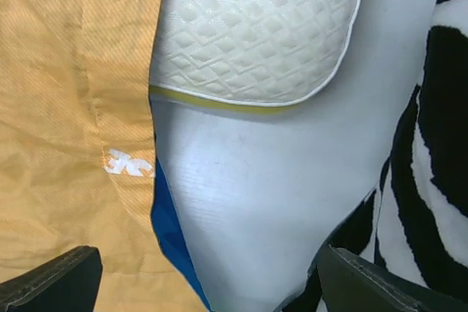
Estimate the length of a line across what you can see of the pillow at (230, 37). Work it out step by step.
True span ~ 13.3 cm
Edges: (157, 37), (349, 37)
Apparent span = 349 - 157 = 192 px
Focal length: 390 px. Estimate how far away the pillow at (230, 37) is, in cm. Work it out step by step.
Depth = focal length * true span / apparent span = 390 * 13.3 / 192 = 27.0 cm
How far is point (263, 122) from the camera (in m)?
0.340
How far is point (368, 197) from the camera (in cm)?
33.8
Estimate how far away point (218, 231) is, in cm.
36.7
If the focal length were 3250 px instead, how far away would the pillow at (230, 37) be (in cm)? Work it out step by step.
Depth = focal length * true span / apparent span = 3250 * 13.3 / 192 = 225.1 cm
